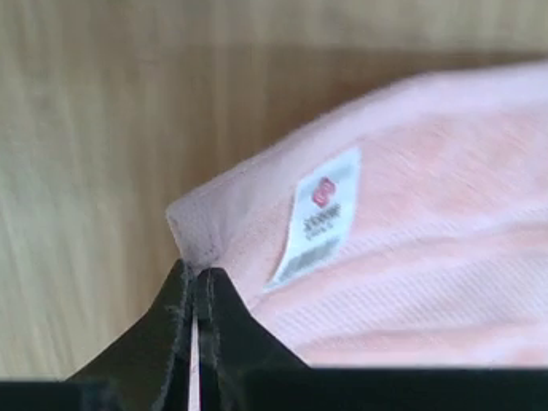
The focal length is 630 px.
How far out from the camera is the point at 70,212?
18.7 cm

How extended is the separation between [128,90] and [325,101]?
6.5 centimetres

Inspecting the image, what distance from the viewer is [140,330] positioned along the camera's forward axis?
0.10 m

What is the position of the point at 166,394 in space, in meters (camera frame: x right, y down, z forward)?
(-0.013, 0.022, 0.073)

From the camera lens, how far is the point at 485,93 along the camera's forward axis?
0.22 meters

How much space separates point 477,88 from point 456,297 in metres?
0.08

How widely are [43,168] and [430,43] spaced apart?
0.13m

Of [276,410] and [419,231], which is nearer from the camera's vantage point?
[276,410]

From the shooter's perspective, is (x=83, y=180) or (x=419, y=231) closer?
(x=83, y=180)

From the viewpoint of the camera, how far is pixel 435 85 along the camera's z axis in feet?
0.70

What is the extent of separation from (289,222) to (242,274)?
2.4cm

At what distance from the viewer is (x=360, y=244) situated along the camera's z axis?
22.7 centimetres

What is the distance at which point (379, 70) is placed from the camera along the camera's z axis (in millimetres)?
207

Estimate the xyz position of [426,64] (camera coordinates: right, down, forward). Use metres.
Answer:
(0.050, -0.047, 0.213)

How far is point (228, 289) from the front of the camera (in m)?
0.13

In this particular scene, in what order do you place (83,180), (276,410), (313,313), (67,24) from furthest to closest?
(313,313)
(83,180)
(67,24)
(276,410)

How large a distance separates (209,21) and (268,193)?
6.2cm

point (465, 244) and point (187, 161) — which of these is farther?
point (465, 244)

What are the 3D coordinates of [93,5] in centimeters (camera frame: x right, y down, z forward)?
(-4.8, -5.3, 16.0)

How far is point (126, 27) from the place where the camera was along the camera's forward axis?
0.547 feet

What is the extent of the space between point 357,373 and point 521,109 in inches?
8.48

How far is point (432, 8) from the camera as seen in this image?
20.4 cm

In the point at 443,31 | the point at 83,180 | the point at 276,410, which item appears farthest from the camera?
the point at 443,31
